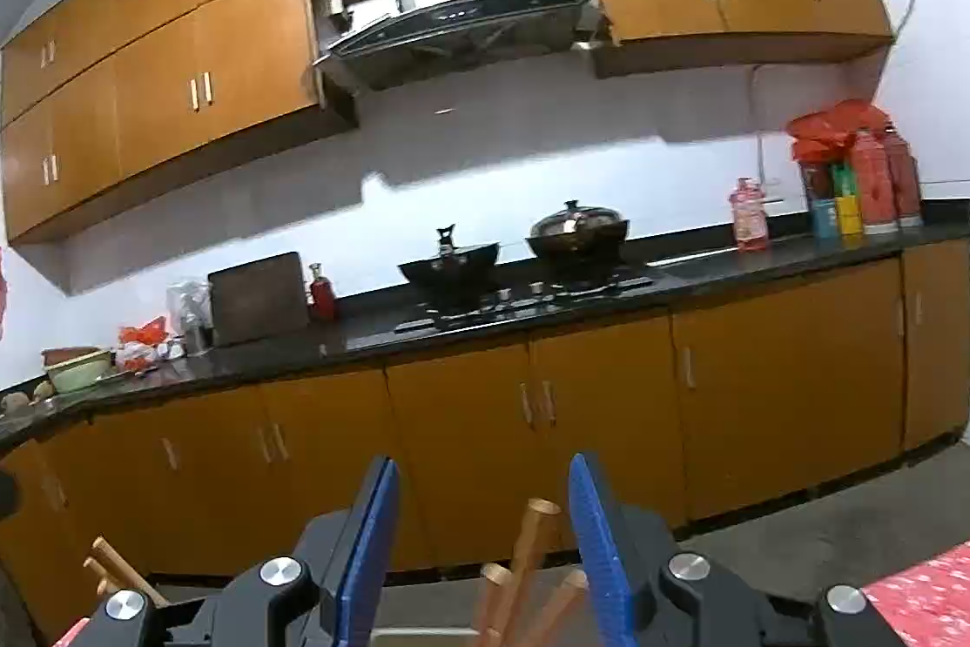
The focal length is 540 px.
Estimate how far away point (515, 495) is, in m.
1.427
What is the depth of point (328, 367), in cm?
139.3
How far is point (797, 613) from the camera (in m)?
0.072
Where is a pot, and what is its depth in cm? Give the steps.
Position in the image: (575, 235)
Edge pixels: (535, 224), (620, 246)
Size in the image = √((620 - 535)² + (246 - 224)²) = 88 px
Physical size ≈ 26.0 cm
Distance = focal length × physical size / size in the image = 540 × 26.0 / 88 = 159.5 cm
